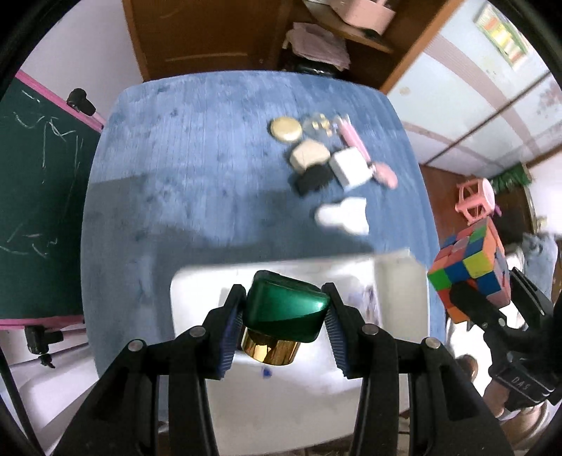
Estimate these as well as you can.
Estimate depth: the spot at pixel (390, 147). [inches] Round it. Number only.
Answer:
15
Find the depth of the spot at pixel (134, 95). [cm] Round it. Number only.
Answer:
31
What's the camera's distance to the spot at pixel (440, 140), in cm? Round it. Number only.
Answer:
98
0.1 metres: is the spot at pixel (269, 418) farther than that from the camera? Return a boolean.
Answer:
true
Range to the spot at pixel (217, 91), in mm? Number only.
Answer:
342
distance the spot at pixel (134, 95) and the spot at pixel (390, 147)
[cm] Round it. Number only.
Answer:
56
